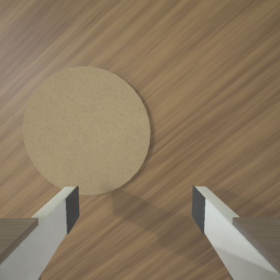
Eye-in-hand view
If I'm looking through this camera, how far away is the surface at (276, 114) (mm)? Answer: It's about 137 mm away.
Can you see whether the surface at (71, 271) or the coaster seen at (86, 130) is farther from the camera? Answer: Farther: the surface at (71, 271)
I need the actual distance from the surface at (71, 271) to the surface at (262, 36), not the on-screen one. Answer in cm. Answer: roughly 25.3 cm
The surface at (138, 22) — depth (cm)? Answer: Its depth is about 13.0 cm.
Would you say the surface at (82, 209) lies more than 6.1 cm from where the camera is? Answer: Yes
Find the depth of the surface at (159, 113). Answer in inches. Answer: The depth is 5.5 in.
